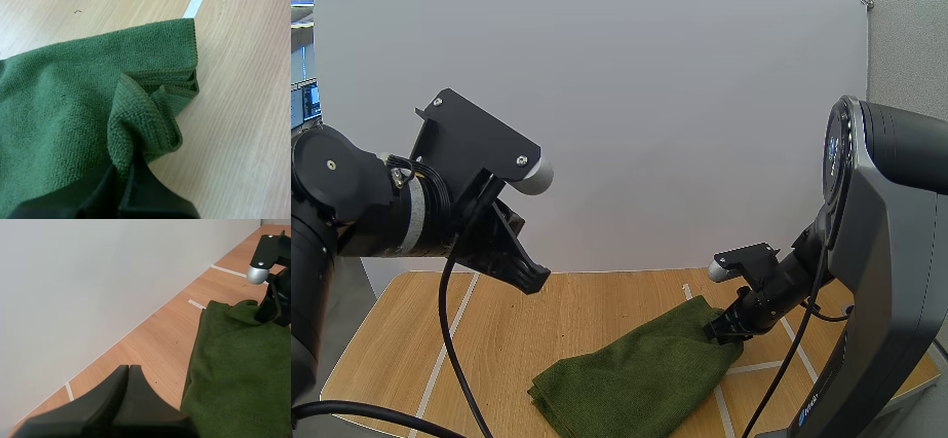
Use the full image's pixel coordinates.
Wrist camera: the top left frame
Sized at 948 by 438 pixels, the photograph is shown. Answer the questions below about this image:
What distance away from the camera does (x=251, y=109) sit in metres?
0.159

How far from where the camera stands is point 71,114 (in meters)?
0.139

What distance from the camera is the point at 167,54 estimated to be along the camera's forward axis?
5.88 inches

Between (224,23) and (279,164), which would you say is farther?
(224,23)

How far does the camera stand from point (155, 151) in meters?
0.105

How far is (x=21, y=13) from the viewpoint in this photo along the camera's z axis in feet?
0.729

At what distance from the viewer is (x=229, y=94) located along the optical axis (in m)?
0.165

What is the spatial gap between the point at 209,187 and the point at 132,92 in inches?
4.24

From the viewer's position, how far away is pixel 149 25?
0.502ft

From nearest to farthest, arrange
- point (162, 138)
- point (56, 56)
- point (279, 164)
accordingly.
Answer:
point (162, 138)
point (279, 164)
point (56, 56)

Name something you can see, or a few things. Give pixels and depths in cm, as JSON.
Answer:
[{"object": "cloth", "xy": [136, 132], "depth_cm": 9.9}, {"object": "layers", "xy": [191, 82], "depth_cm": 15.0}]

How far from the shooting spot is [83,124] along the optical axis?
5.31 inches

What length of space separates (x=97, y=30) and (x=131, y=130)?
0.501 feet

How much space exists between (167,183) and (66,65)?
14.2 centimetres

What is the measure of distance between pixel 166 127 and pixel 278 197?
0.113 m

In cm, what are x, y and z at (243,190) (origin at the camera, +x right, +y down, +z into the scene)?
(8.0, 6.6, 14.5)

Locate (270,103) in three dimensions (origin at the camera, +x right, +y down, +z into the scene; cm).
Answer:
(11.2, -0.7, 15.8)

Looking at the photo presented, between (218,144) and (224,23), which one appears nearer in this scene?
(218,144)
